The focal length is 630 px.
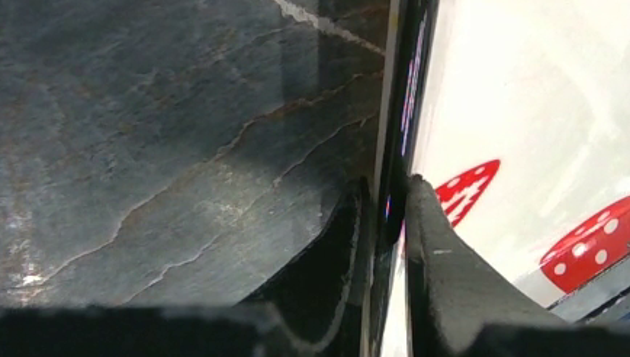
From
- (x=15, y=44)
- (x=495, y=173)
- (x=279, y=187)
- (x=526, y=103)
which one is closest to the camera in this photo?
(x=15, y=44)

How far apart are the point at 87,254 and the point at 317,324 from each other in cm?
6.7

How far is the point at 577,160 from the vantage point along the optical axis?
0.665 ft

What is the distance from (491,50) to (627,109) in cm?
8.9

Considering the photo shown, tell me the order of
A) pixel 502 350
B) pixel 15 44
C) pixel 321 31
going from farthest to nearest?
pixel 321 31 → pixel 15 44 → pixel 502 350

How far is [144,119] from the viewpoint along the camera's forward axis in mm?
107

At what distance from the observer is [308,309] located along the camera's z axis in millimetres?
78

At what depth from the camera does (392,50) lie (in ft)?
0.39

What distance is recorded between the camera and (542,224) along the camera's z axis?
0.756 feet

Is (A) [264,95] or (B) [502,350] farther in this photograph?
(A) [264,95]

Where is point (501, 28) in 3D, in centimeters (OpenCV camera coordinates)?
(4.1, -3.3, 13.1)

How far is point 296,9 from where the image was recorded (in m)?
0.10

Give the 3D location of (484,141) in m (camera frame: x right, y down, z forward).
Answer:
(0.045, -0.010, 0.162)

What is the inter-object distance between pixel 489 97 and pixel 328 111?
4.6cm

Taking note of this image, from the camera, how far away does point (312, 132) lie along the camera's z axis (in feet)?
0.43

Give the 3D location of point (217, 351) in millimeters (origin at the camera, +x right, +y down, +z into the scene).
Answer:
(-5, 9, 35)

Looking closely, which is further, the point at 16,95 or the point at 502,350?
the point at 16,95

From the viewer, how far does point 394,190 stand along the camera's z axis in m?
0.13

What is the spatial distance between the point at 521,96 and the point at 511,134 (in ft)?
0.05

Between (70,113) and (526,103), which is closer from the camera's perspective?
(70,113)

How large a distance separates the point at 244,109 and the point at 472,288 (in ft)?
0.18

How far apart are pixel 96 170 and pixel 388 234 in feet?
0.16

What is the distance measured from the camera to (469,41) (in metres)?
0.13
